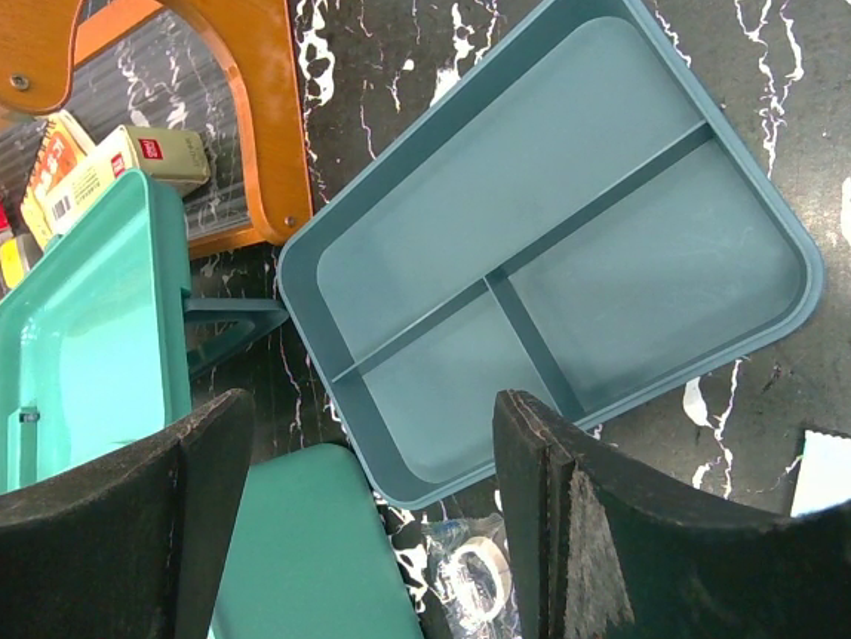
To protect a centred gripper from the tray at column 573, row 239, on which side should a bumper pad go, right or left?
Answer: right
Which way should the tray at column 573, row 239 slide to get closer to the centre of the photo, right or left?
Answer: left
